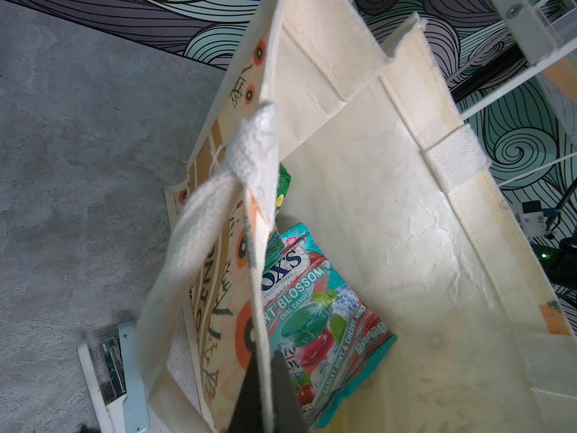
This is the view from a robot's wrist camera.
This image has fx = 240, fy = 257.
Operator: What's the z-distance of the teal packet at (316, 318) from the camera?
Robot: 10.1 inches.
Operator: Compute the norm of the vector from point (279, 344) to point (248, 418).
Robot: 7.9 inches.
Operator: So is point (248, 418) further from the camera than 5 inches, would you say? Return a boolean.
Robot: False
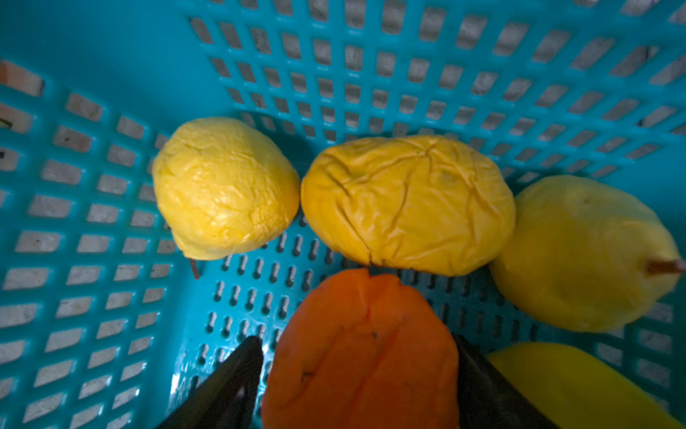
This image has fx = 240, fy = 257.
Operator: What's the z-distance of the orange fruit at (356, 368) from the camera?
Robot: 2.7 inches.
Operator: Compute the norm of the vector from the teal basket at (92, 222) to the orange fruit at (356, 368).
Robot: 4.0 inches.
Operator: So is the teal basket at (92, 222) further from the camera than 1 inch, would you say? Return a boolean.
Robot: True
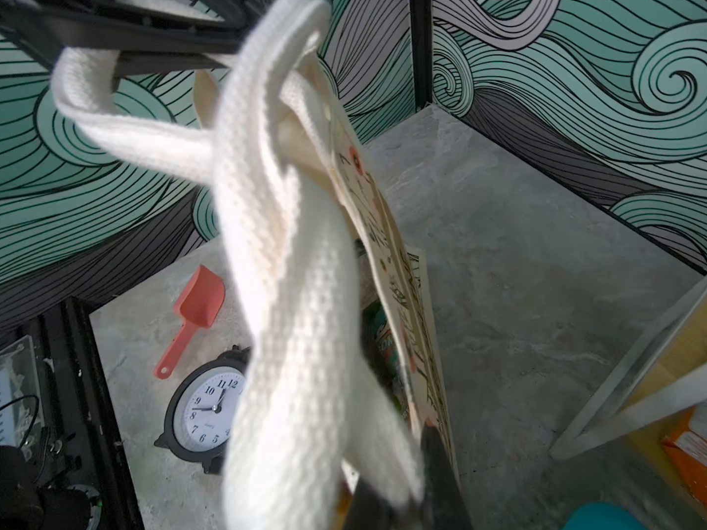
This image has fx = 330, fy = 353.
Operator: What's the z-distance of point (601, 277) from the camera?
Robot: 16.7 inches.
Operator: Compute the norm of the vector from point (601, 277) to point (574, 182).
Robot: 7.3 inches.
Operator: So is point (374, 478) further from the camera than 1.5 inches, would you say? Return a boolean.
Robot: True
